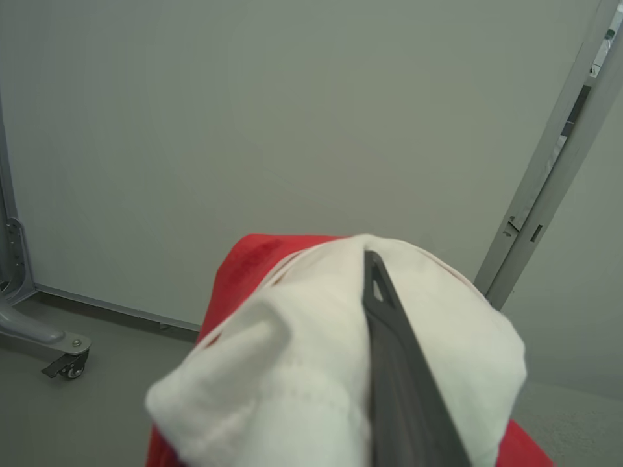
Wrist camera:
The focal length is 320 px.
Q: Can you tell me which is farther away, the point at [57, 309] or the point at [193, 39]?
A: The point at [57, 309] is deeper.
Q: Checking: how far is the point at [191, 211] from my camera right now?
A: Depth: 25.3 inches.
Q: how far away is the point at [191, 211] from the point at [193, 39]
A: They're about 11.7 inches apart.
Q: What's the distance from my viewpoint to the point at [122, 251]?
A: Depth: 27.8 inches.
